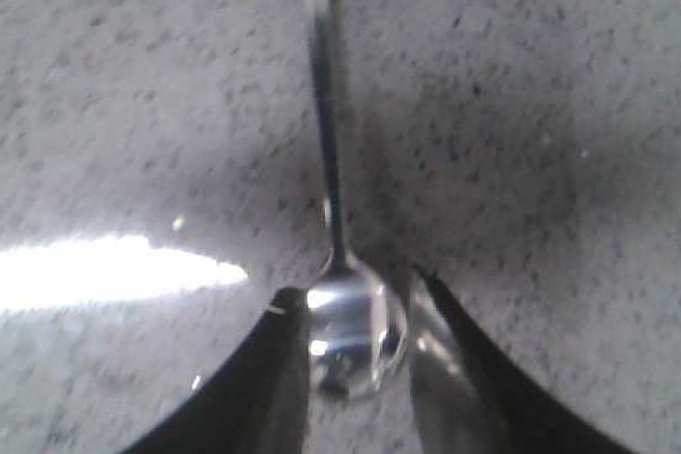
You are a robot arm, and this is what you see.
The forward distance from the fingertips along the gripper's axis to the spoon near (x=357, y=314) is 58mm.
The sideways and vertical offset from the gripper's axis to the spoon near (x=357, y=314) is 2mm to the left and 36mm down.
